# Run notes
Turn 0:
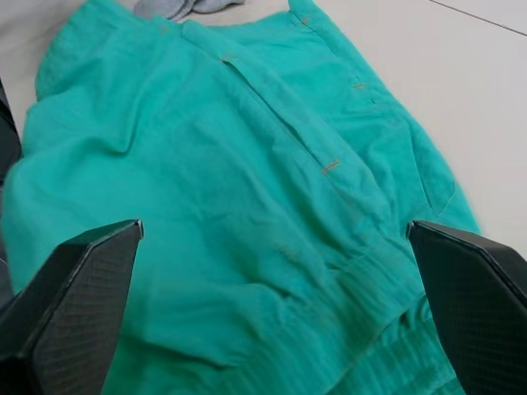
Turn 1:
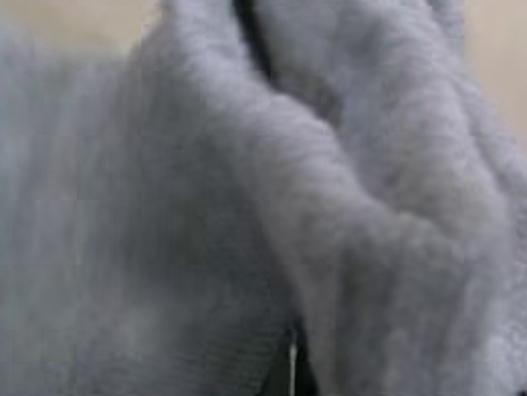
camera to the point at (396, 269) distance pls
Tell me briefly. Roughly 2.4 inches from the viewpoint.
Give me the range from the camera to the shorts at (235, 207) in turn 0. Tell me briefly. I'd estimate 7.6 inches.
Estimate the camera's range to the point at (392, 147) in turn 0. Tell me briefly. Estimated at 8.5 inches.
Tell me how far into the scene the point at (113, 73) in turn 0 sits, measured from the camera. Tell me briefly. Its depth is about 11.3 inches.
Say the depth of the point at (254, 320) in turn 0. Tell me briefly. Somewhere near 5.7 inches.
